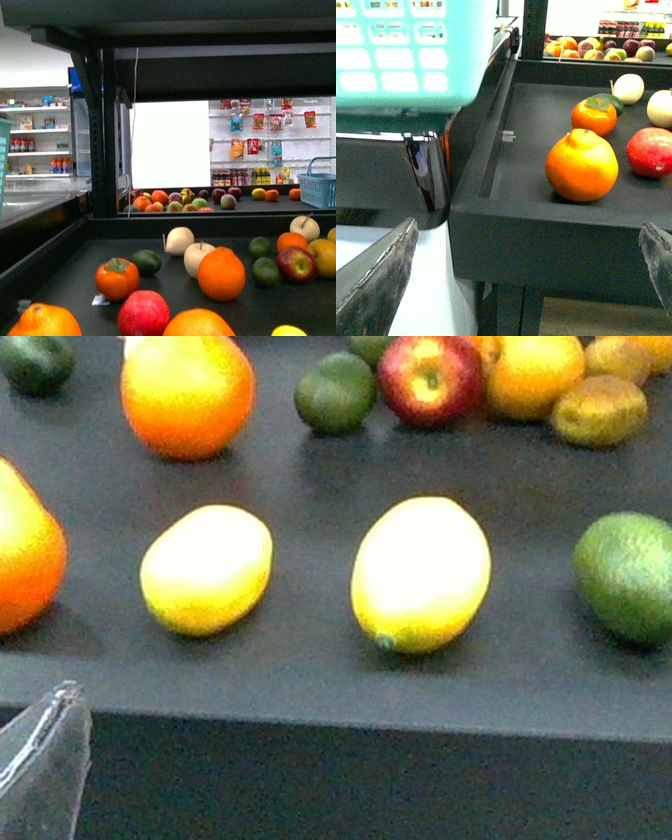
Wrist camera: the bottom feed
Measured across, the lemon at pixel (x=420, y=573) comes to seventy millimetres.
